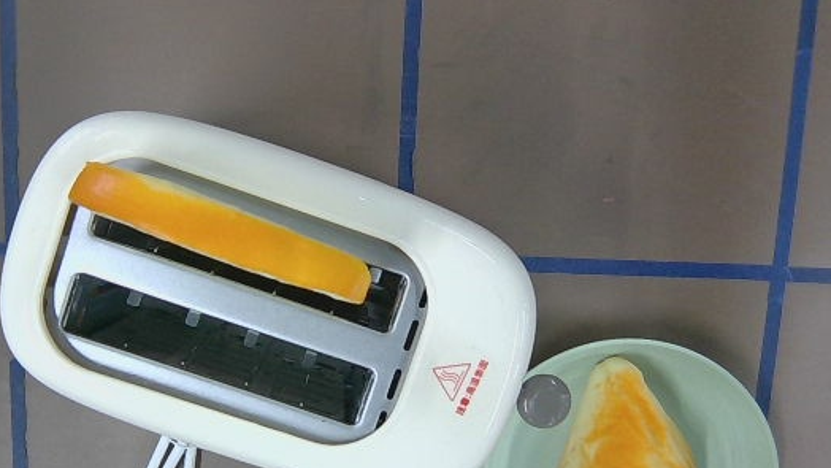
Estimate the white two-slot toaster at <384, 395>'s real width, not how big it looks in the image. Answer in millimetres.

I'd put it at 129 millimetres.

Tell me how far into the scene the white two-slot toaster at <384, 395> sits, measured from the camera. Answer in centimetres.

Looks like 31.0 centimetres.

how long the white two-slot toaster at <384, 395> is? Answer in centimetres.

Roughly 21.8 centimetres at its longest.

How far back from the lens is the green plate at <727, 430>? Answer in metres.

About 0.471 metres from the camera.

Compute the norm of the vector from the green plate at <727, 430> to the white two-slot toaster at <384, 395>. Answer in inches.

Around 11.0 inches.

